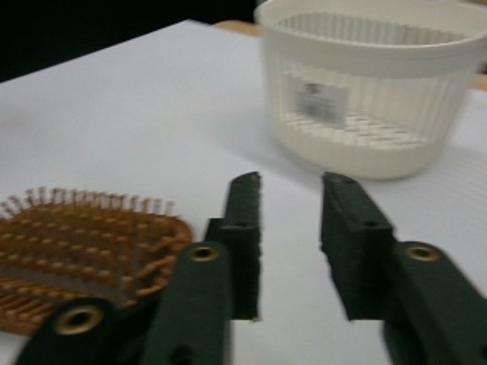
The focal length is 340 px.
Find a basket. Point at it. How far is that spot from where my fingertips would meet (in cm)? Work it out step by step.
Where the fingertips would meet: at (288, 199), depth ≈ 11.2 cm
Basket: at (373, 56), depth ≈ 18.2 cm
Ahead = object depth − fingertip depth = 18.2 − 11.2 = 7.0 cm
Right of the fingertips ≈ 5.2 cm
Down from the fingertips ≈ -7.3 cm
Total distance = √(ahead² + right² + down²) = √(7.0² + 5.2² + (-7.3)²) = 11.4 cm
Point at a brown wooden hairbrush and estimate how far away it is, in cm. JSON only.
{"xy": [68, 245], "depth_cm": 18.8}
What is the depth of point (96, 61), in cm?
46.9
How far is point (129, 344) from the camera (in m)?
0.061
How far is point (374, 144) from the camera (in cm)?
22.1
